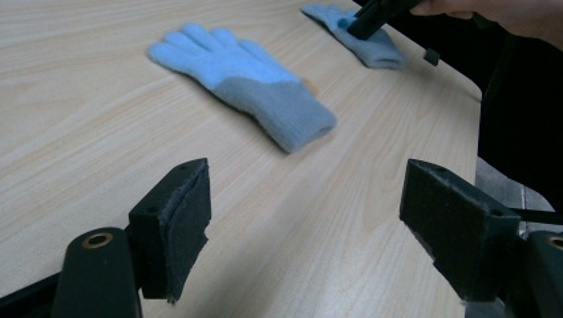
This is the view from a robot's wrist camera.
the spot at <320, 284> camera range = 5.5 in
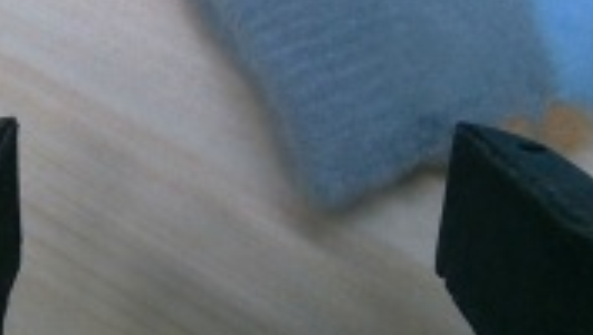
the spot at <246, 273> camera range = 4.8 in
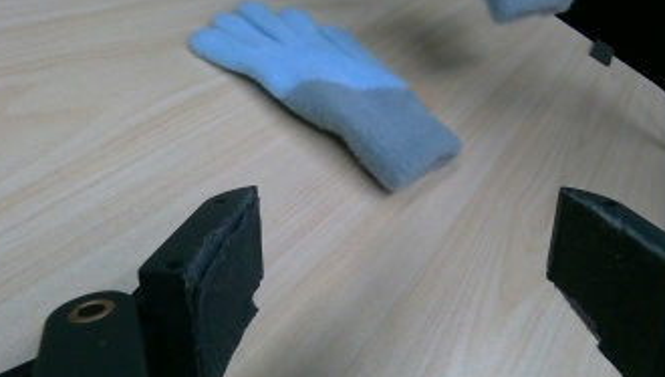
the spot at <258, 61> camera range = 8.1 in
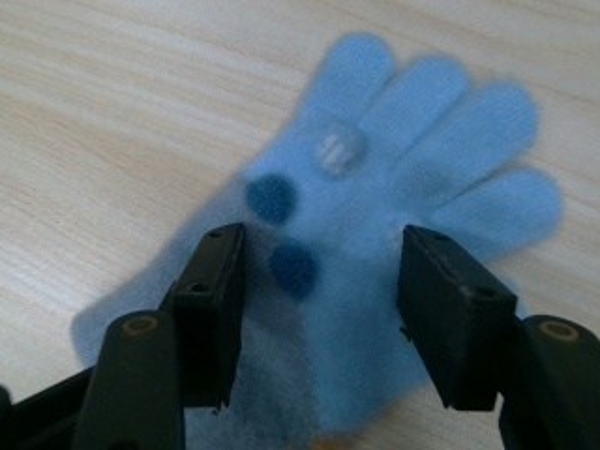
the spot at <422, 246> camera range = 3.3 in
